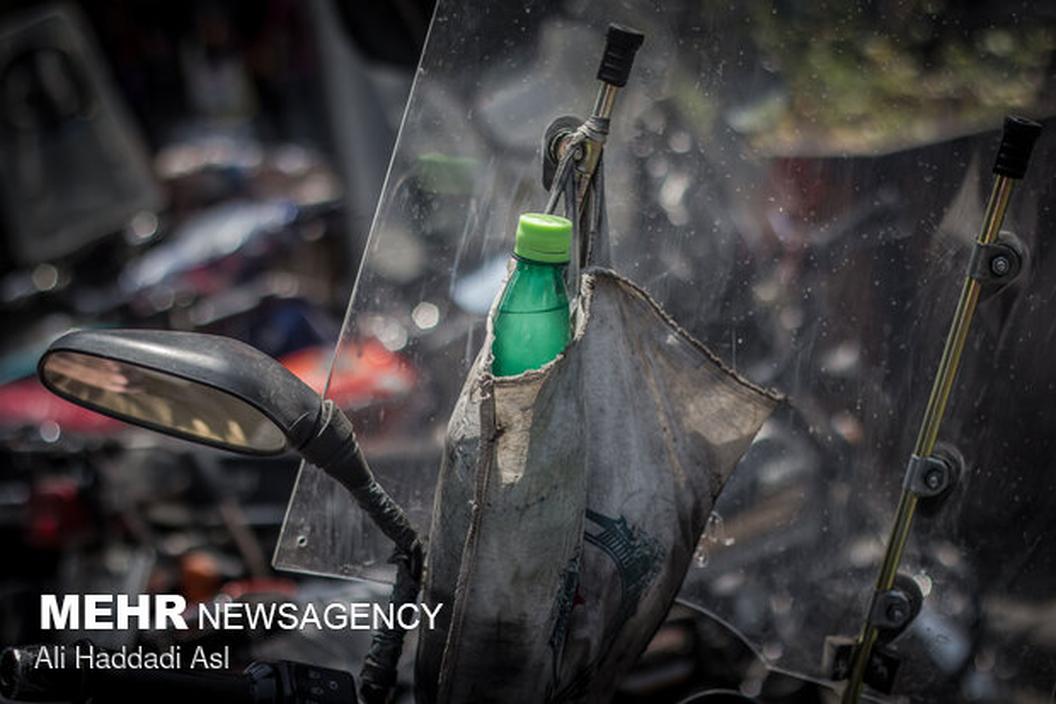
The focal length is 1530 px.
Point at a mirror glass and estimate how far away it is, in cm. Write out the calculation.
Position in the image: (162, 403)
Edges: (45, 365), (285, 442)
Size in pixels = √((285 − 45)² + (442 − 365)²) = 252 px
Physical size ≈ 12.6 cm
Depth = focal length × physical size / size in pixels = 1530 × 12.6 / 252 = 76.5 cm
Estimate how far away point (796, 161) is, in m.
0.817
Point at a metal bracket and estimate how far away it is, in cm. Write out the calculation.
Position in the image: (874, 669)
Edges: (825, 652), (896, 674)
Size in pixels = √((896 − 825)² + (674 − 652)²) = 74 px
Physical size ≈ 4.0 cm
Depth = focal length × physical size / size in pixels = 1530 × 4.0 / 74 = 82.7 cm
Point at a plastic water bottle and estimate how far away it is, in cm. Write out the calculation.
Position in the image: (533, 297)
Edges: (520, 372), (550, 215)
Size in pixels = √((550 − 520)² + (372 − 215)²) = 160 px
Physical size ≈ 7.7 cm
Depth = focal length × physical size / size in pixels = 1530 × 7.7 / 160 = 73.6 cm
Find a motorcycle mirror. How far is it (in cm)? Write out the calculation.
Position in the image: (184, 386)
Edges: (45, 355), (317, 416)
Size in pixels = √((317 − 45)² + (416 − 355)²) = 279 px
Physical size ≈ 13.6 cm
Depth = focal length × physical size / size in pixels = 1530 × 13.6 / 279 = 74.6 cm
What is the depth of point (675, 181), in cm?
84.0
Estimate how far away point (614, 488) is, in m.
0.757
